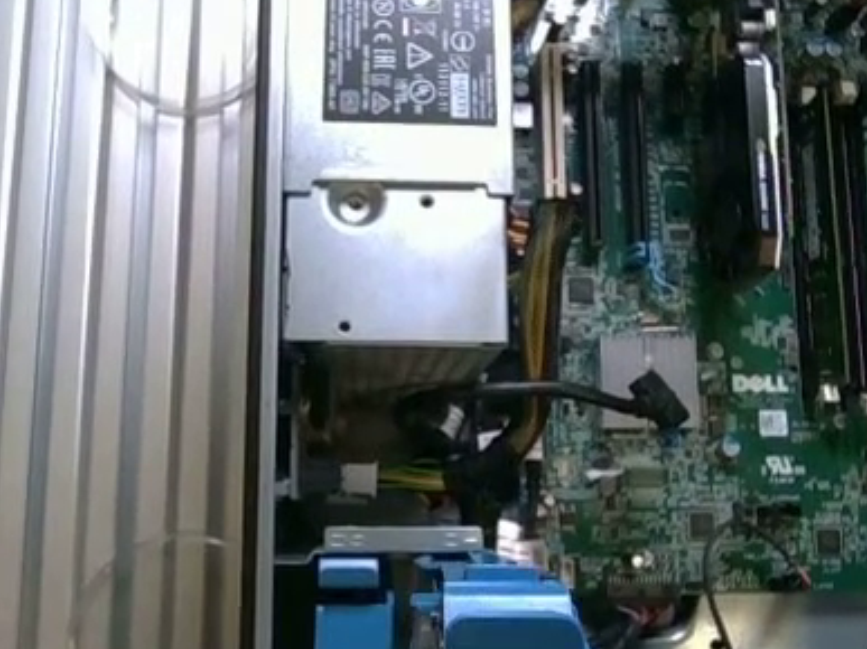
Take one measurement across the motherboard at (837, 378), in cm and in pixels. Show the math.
Physical span: about 28.0 cm
Endpoints: (837, 7), (837, 589)
Span in the image = 589 - 7 = 582 px
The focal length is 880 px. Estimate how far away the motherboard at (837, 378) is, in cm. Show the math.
Depth = focal length * physical span / span in the image = 880 * 28.0 / 582 = 42.3 cm
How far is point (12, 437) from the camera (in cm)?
40.2
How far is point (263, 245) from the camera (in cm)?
24.3
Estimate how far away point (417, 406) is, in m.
0.329
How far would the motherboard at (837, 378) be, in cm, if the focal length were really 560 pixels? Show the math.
Depth = focal length * physical span / span in the image = 560 * 28.0 / 582 = 26.9 cm
